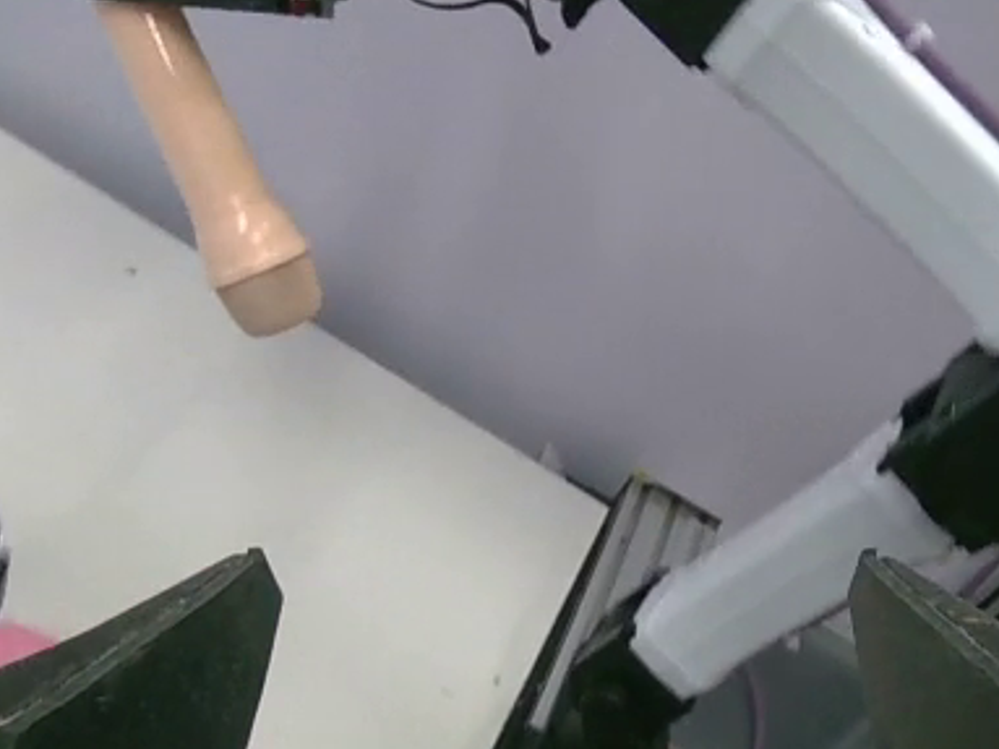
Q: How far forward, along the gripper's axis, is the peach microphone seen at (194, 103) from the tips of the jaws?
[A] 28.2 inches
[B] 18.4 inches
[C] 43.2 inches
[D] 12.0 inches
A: D
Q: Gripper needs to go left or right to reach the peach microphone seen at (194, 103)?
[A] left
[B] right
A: A
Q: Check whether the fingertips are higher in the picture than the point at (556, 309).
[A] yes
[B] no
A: B
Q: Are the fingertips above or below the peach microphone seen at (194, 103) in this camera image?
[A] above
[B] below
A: B
